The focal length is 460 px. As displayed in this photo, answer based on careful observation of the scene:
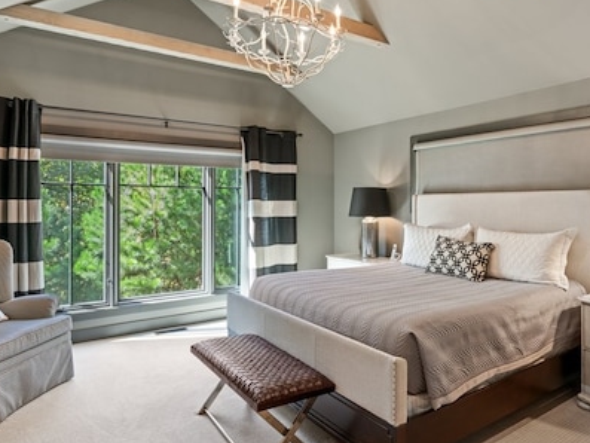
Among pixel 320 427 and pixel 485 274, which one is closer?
pixel 320 427

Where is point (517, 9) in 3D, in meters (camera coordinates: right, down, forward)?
(1.55, -1.47, 2.94)

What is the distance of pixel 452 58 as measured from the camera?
3.68 m

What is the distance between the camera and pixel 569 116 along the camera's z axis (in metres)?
3.24

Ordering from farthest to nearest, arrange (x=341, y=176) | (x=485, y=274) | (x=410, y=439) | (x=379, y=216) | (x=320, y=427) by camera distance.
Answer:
(x=341, y=176), (x=379, y=216), (x=485, y=274), (x=320, y=427), (x=410, y=439)

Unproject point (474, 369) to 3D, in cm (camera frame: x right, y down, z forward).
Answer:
(91, 74, 223)

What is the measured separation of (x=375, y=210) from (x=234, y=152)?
5.55ft

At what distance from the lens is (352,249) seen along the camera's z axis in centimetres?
568

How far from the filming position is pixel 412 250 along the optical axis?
157 inches

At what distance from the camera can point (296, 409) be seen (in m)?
2.96

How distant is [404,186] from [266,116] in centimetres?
183

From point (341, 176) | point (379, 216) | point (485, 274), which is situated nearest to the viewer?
point (485, 274)

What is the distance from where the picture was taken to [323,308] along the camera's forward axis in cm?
266

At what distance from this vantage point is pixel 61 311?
4.67 m

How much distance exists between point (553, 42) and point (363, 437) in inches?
114

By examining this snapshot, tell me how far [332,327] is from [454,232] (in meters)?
1.76

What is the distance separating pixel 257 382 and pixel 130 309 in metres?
2.98

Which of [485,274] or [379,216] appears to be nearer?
[485,274]

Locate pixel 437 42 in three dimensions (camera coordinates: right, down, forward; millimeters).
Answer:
(1189, -1491, 3625)

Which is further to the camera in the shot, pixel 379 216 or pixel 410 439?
pixel 379 216

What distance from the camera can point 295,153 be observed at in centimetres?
552

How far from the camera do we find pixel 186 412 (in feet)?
9.87

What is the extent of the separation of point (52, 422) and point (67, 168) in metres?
2.49
